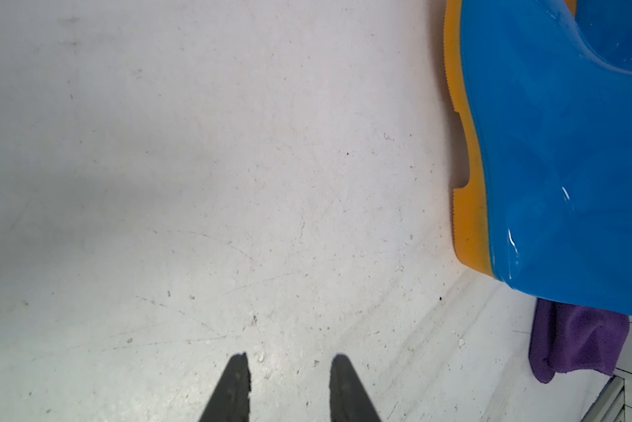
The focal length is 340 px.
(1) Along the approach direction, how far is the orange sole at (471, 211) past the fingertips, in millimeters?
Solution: 146 millimeters.
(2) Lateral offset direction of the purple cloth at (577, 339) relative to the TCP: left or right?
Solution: Right.
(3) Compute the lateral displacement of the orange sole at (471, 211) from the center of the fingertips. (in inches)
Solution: Right 5.6 inches.
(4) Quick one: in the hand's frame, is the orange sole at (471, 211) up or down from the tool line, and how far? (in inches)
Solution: Down 1.7 inches.
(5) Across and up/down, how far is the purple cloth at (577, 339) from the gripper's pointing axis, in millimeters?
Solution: Right 309 millimeters, then down 206 millimeters.
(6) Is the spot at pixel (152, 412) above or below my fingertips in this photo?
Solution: Below.
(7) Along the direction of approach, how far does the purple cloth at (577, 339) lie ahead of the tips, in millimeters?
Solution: 175 millimeters.
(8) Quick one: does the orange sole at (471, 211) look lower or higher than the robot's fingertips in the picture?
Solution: Higher.
